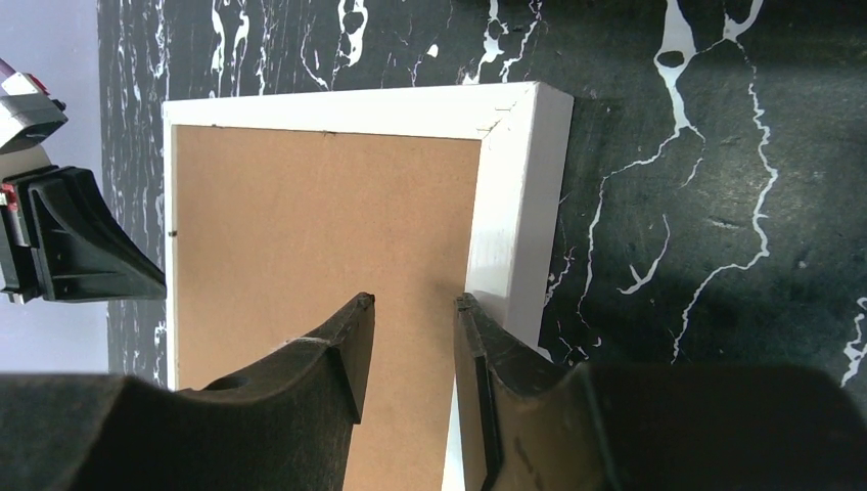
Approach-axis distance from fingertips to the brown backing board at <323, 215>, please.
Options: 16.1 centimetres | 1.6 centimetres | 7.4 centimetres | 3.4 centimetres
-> 7.4 centimetres
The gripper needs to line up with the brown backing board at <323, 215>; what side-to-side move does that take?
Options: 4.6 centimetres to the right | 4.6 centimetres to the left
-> 4.6 centimetres to the left
